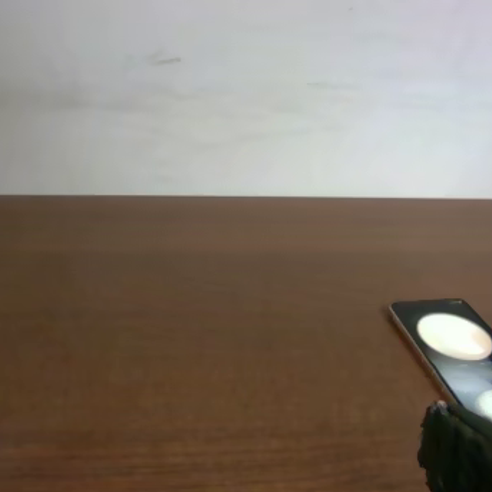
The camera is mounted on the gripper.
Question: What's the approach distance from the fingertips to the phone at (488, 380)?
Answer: The phone at (488, 380): 193 mm.

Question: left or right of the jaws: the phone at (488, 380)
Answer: right

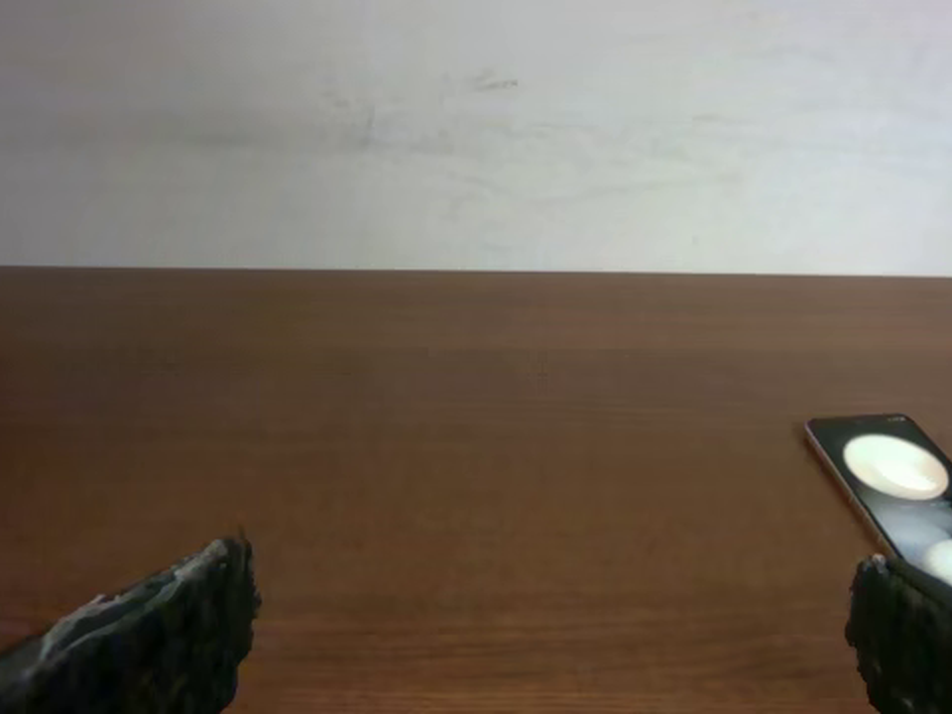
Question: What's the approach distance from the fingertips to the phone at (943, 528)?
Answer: The phone at (943, 528): 192 mm.

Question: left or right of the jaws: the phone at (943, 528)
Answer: right

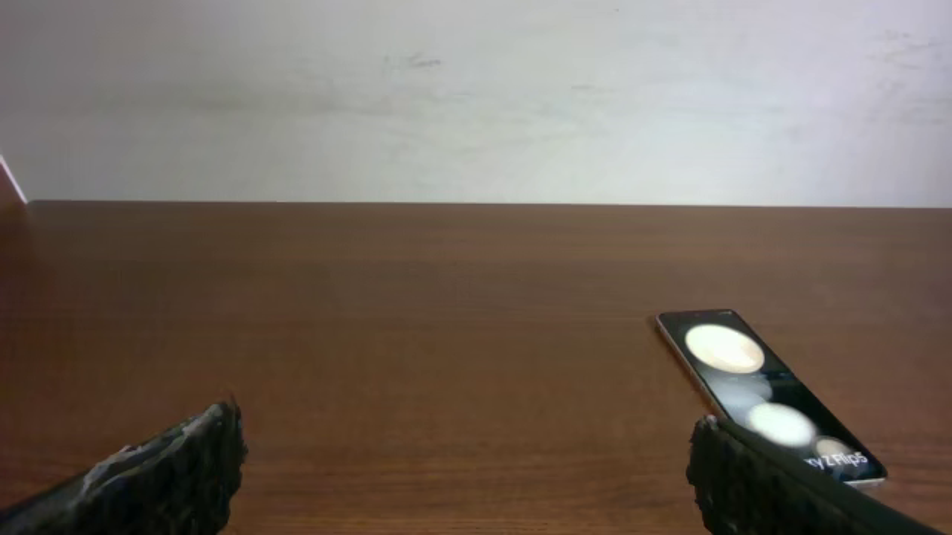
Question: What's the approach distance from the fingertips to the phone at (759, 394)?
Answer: The phone at (759, 394): 193 mm.

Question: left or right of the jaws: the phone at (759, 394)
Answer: right

